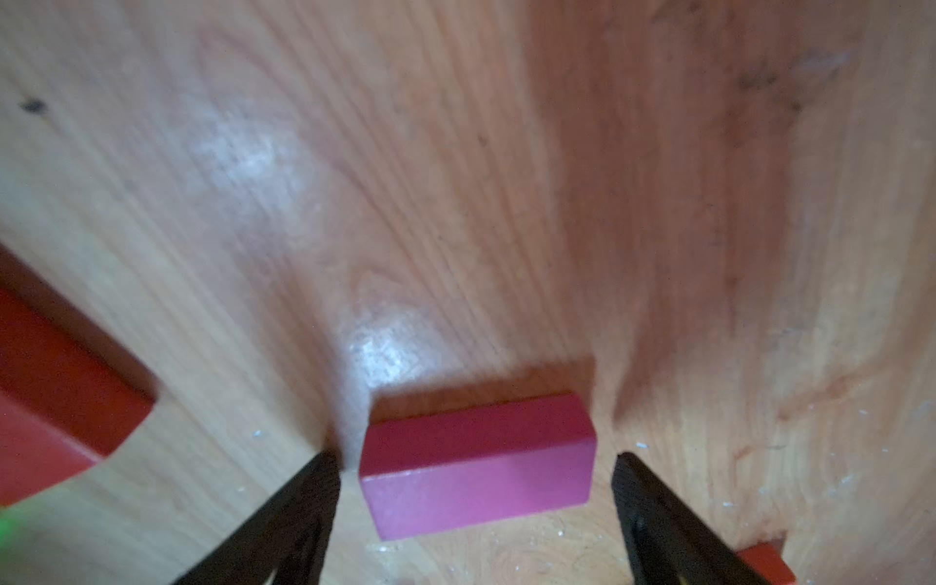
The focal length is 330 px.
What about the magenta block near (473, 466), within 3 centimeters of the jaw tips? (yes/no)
yes

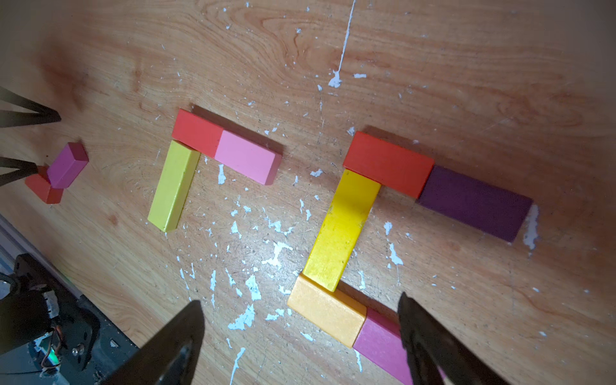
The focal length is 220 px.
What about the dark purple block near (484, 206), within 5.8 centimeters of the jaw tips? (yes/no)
no

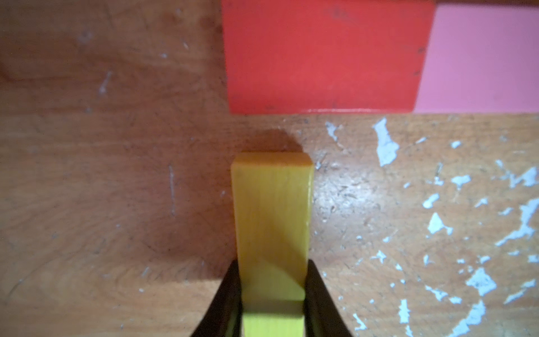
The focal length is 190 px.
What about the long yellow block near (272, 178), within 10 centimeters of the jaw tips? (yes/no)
yes

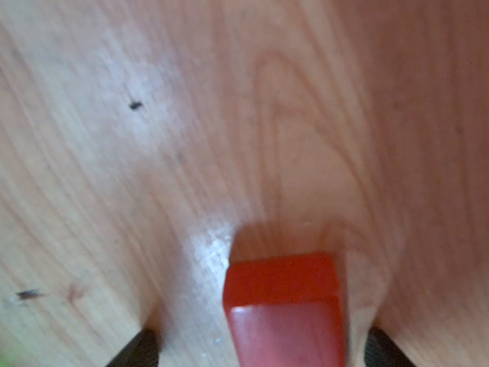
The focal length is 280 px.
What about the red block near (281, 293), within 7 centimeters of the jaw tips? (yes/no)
yes

